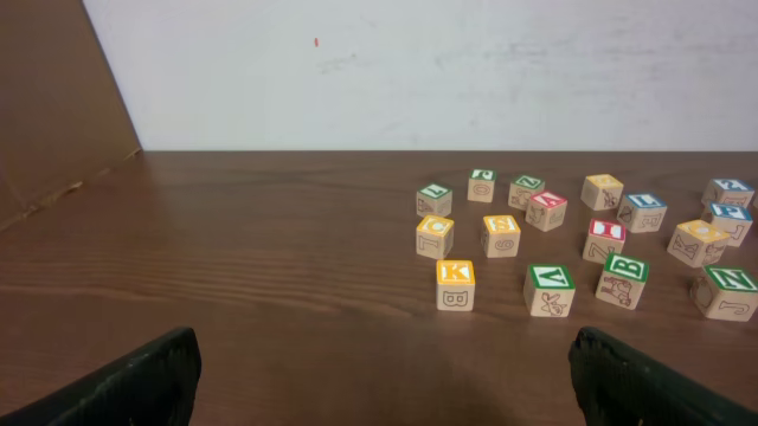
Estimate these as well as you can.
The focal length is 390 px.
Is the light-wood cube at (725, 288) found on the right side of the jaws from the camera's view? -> Yes
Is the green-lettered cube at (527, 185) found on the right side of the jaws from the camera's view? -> Yes
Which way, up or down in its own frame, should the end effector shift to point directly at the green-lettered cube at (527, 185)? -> down
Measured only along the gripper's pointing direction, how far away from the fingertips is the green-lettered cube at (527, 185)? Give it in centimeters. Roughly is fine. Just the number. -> 34
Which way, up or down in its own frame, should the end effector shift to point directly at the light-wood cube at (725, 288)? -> down
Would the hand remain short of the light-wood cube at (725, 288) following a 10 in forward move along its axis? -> No
